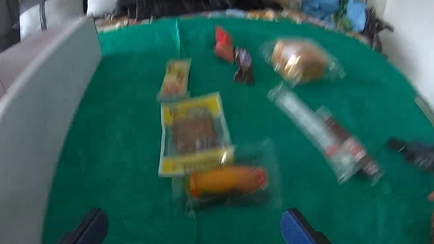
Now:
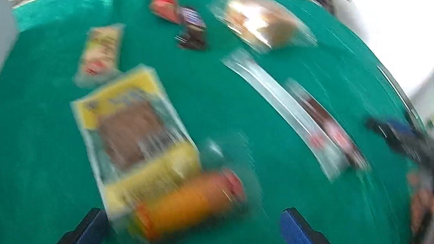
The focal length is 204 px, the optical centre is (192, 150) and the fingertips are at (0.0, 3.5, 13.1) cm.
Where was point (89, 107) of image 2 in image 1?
[169, 111]
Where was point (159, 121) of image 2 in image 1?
[214, 131]
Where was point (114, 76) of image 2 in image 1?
[185, 97]
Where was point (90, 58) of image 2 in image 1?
[168, 82]
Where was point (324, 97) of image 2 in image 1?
[349, 120]
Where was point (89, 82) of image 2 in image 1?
[166, 99]
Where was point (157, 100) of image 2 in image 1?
[215, 115]
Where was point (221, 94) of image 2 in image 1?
[261, 116]
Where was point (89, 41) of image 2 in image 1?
[168, 70]
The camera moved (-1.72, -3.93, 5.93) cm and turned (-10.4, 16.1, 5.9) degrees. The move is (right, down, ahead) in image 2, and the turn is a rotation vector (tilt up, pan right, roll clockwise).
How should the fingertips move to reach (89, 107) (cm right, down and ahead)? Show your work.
Match in image 1: (169, 111)
Lens distortion: too large to triangulate
Depth ~ 14.1 cm
Right of the camera ~ -8.0 cm
Down from the camera ~ -3.3 cm
From the fingertips = (right, down, depth) - fingertips = (-8.0, -3.3, 14.1) - (0.0, 3.5, 13.1) = (-8.0, -6.8, 1.0) cm
If I closed now, would that point be between the fingertips? no
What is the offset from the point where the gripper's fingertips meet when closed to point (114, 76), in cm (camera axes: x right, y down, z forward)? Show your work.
Match in image 1: (185, 97)
Lens distortion: too large to triangulate
Depth ~ 15.6 cm
Right of the camera ~ -6.7 cm
Down from the camera ~ -6.3 cm
From the fingertips = (right, down, depth) - fingertips = (-6.7, -6.3, 15.6) - (0.0, 3.5, 13.1) = (-6.7, -9.8, 2.5) cm
If I closed now, would that point be between the fingertips? no
